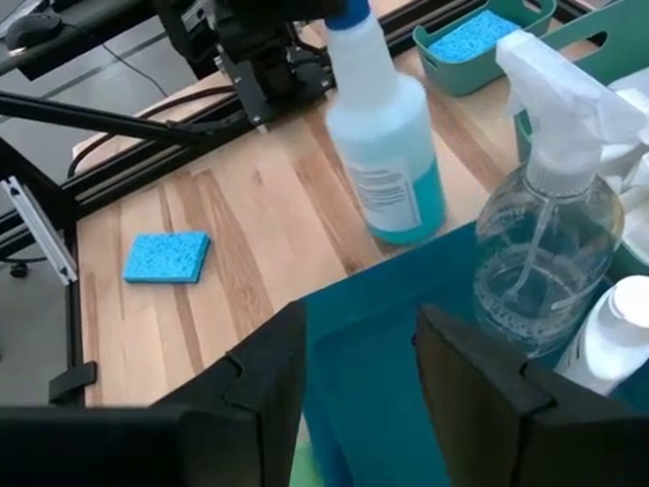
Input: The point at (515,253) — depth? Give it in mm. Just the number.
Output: 273
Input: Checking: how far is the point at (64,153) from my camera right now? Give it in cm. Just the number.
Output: 211.3
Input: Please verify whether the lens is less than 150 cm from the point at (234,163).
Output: Yes.
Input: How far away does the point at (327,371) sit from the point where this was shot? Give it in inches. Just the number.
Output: 16.4
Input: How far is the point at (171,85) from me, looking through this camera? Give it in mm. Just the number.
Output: 2315
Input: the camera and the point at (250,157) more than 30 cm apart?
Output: Yes.
